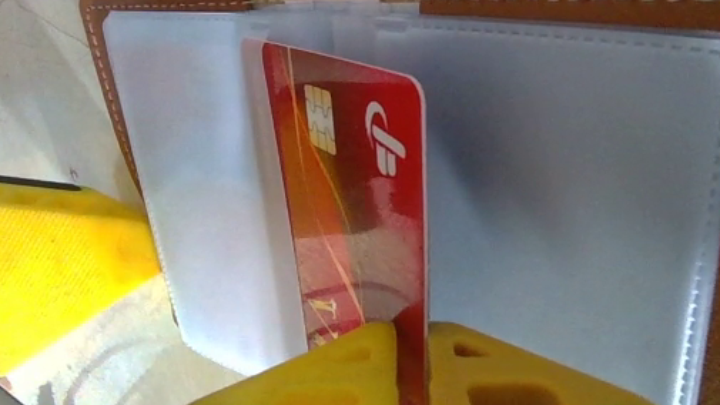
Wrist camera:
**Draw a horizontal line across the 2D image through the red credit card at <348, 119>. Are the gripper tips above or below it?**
Below.

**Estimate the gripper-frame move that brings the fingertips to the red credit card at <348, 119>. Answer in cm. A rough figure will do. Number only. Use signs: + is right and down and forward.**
[-1, -4, 1]

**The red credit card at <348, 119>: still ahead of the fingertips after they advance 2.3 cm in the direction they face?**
No.

